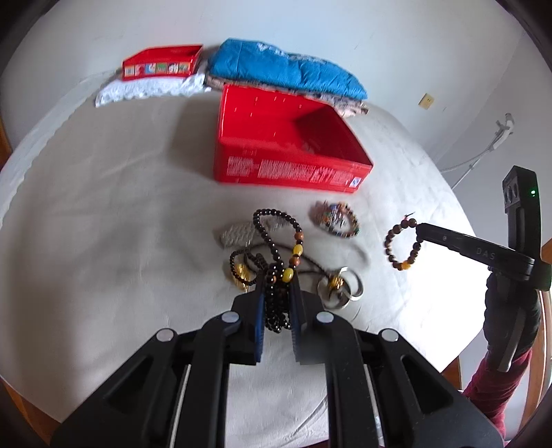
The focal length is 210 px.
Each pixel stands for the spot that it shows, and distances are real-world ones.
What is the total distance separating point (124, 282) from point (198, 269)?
0.090 m

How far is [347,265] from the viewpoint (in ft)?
0.909

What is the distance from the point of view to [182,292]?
0.200 m

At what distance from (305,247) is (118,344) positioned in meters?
0.255

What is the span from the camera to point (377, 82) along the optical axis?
2.407ft

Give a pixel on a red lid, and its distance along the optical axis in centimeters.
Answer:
(162, 62), 38.2 centimeters

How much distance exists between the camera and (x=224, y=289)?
21.5cm

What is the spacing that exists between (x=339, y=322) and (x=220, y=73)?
23.08 inches

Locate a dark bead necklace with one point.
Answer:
[276,241]

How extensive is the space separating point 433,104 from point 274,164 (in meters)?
1.218

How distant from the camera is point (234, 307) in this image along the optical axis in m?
0.090

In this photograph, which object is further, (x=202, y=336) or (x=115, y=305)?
(x=115, y=305)

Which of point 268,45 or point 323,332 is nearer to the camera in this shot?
point 323,332

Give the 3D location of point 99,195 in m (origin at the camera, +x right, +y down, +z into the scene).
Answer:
(-0.254, -0.045, 0.222)

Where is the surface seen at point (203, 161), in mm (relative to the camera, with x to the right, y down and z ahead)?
(-115, -103, 308)

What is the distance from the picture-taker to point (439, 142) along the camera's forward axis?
1.063 m

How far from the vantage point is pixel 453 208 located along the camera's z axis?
50.8 centimetres

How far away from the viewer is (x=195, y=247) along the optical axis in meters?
0.231

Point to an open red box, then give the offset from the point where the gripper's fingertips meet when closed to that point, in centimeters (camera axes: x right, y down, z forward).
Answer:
[286,152], offset (1.3, -13.2, 13.4)

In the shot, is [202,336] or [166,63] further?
[166,63]
